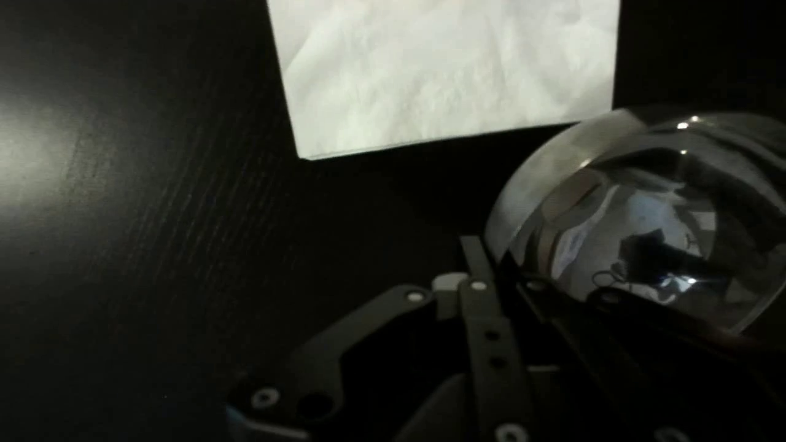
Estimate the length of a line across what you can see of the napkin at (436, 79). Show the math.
Real span ≈ 17.0 cm
Endpoints: (282, 79), (613, 79)
Span in the image = 613 - 282 = 331 px
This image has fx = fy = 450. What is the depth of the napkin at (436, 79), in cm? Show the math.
Distance from the camera = focal length × real span / span in the image = 450 × 17.0 / 331 = 23.1 cm
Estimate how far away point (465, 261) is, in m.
0.149
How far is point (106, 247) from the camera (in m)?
0.229
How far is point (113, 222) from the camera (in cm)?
22.5
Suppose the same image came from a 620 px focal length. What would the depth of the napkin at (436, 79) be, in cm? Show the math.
Distance from the camera = focal length × real span / span in the image = 620 × 17.0 / 331 = 31.8 cm
